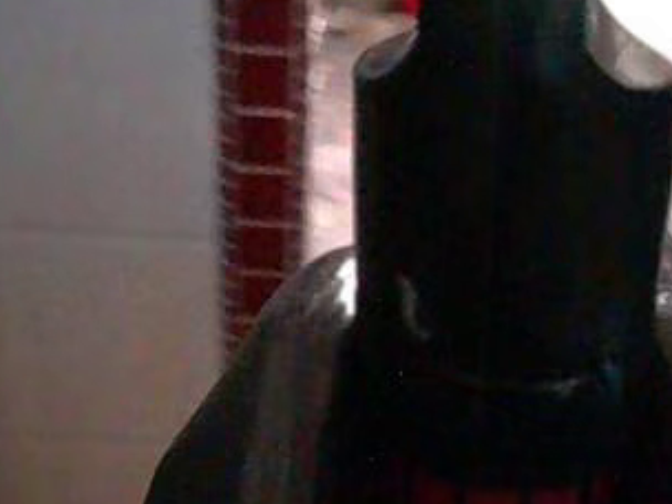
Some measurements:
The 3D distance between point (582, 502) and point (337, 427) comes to 1.9 cm.
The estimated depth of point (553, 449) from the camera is 6.4 cm.
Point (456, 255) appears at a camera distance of 6.1 cm.
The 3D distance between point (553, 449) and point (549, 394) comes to 0.5 cm.
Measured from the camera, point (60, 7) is 69.9 cm away.
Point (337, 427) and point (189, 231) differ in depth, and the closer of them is point (337, 427).
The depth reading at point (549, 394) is 6.2 cm.
